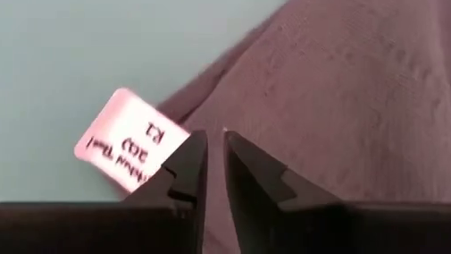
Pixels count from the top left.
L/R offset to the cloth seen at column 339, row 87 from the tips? Looks like 8.1 cm to the right.
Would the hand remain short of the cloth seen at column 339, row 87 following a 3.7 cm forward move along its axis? yes
